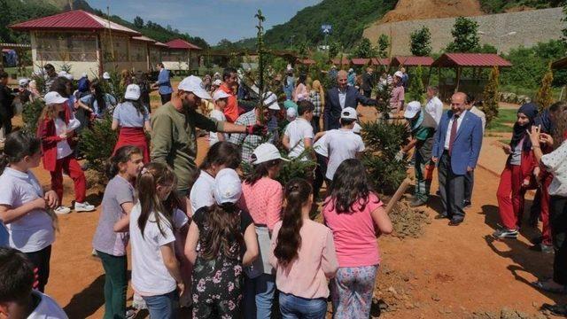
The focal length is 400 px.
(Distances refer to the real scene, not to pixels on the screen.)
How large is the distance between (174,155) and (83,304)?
1878mm

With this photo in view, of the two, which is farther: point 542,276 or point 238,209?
point 542,276

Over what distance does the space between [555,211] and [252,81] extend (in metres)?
3.59

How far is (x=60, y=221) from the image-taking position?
6148 millimetres

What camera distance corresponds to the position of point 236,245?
2709mm

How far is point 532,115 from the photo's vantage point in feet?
17.7

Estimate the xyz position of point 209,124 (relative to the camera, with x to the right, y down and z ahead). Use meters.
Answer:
(-0.78, -0.37, 4.18)

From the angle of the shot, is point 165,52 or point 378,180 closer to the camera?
point 378,180

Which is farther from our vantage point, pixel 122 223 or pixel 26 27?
pixel 26 27

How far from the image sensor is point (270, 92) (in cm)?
445

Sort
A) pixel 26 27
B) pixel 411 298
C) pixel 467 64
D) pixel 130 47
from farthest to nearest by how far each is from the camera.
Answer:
1. pixel 130 47
2. pixel 26 27
3. pixel 467 64
4. pixel 411 298

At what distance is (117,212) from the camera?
3154 millimetres

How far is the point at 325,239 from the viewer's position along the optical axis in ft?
8.82

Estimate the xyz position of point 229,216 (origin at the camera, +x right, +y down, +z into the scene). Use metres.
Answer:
(-0.36, 0.38, 2.65)

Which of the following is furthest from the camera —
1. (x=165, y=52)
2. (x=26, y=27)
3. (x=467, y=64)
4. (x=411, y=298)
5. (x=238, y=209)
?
(x=165, y=52)

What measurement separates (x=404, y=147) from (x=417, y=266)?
2583mm

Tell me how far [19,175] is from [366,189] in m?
2.66

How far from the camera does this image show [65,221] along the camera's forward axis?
6145 mm

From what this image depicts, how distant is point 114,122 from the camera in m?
6.04

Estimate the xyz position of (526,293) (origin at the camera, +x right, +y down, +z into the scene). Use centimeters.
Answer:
(266, 147, 434)

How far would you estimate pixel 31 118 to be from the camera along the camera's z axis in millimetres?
10328

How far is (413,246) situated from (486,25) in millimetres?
52441

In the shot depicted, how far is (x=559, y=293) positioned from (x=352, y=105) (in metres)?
3.90
